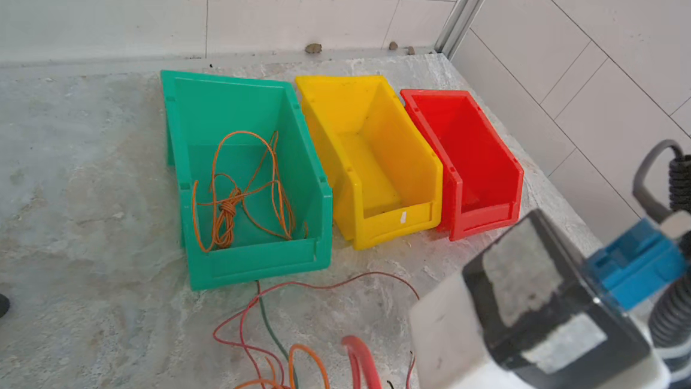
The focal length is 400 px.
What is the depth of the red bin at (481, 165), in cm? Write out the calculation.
Real size ≈ 18.1 cm
Edges: (451, 90), (487, 229)
Size in the image = √((487 − 451)² + (229 − 90)²) = 144 px
Distance = focal length × real size ÷ size in the image = 400 × 18.1 ÷ 144 = 50.3 cm
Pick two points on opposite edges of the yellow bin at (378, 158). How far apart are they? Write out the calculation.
Real size ≈ 18.2 cm
Edges: (354, 77), (400, 235)
Size in the image = √((400 − 354)² + (235 − 77)²) = 165 px
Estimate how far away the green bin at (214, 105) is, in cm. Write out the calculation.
Real size ≈ 18.0 cm
Edges: (232, 77), (266, 276)
Size in the image = √((266 − 232)² + (276 − 77)²) = 202 px
Distance = focal length × real size ÷ size in the image = 400 × 18.0 ÷ 202 = 35.6 cm
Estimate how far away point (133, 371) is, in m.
0.29
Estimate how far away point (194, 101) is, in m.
0.38
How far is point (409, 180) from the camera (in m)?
0.48
